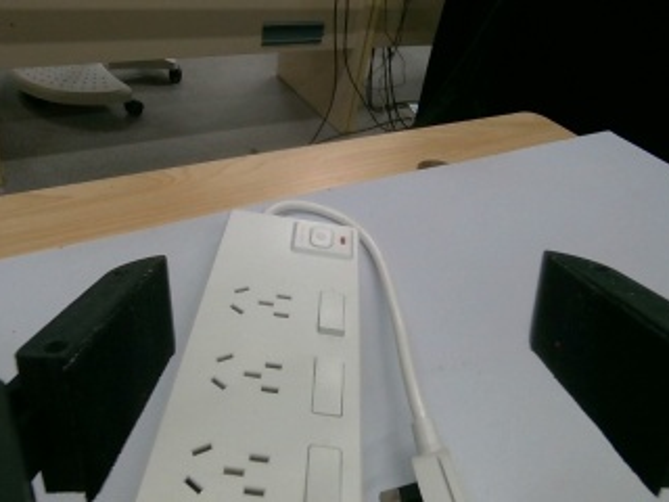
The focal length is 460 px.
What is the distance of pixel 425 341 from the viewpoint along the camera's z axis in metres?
0.274

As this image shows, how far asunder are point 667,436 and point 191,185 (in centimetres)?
36.5

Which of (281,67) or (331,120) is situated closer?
(331,120)

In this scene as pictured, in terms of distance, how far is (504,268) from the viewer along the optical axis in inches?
13.27

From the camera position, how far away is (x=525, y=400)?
25.5cm

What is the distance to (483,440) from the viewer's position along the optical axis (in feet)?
0.764

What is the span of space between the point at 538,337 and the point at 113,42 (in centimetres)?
140.3

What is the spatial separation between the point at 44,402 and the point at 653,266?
0.424 m

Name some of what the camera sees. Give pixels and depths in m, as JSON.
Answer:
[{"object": "power strip", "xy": [266, 354], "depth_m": 0.217}]

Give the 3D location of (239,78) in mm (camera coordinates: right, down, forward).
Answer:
(-443, -800, 2078)

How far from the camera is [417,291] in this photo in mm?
303

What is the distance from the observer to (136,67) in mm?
1898

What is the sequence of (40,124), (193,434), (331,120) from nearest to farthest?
(193,434) < (40,124) < (331,120)

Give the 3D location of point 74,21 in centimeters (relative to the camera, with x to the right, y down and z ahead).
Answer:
(-67.0, -58.9, 111.9)

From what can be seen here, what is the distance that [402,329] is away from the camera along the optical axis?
0.248 metres

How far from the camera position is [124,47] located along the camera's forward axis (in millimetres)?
1218

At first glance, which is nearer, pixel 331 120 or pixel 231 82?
pixel 331 120

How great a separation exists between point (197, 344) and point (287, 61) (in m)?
2.094
